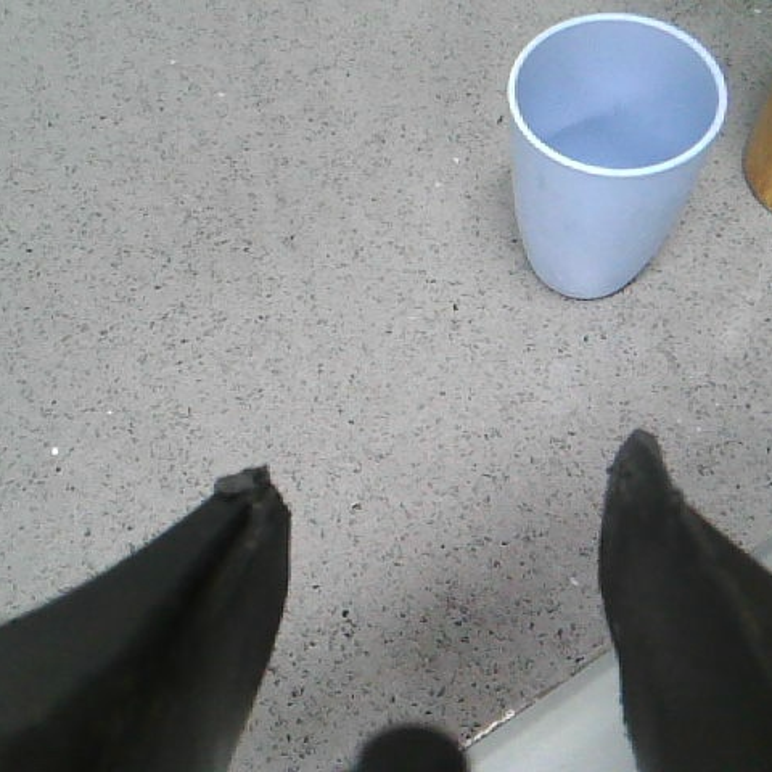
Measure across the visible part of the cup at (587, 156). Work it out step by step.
True size ~ 6.8 cm
Edges: (513, 160), (706, 150)
Size in the image = sqrt((706 - 513)**2 + (160 - 150)**2) = 193 px
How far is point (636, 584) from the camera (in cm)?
10.4
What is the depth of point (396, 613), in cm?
30.5
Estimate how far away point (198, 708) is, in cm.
8.5
